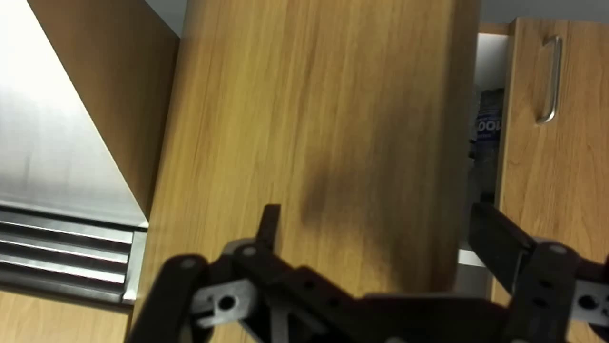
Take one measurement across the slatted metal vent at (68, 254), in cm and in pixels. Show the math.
Physical size: about 9.9 cm
Edge pixels: (63, 293), (73, 221)
Size in pixels = sqrt((73 - 63)^2 + (293 - 221)^2) = 73 px
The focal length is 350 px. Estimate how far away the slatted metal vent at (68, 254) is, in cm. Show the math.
Distance from the camera = focal length * physical size / size in pixels = 350 * 9.9 / 73 = 47.5 cm
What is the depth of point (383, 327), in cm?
7.5
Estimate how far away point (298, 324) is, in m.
0.10
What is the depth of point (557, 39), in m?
0.46
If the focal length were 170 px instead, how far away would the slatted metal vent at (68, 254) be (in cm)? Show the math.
Distance from the camera = focal length * physical size / size in pixels = 170 * 9.9 / 73 = 23.1 cm
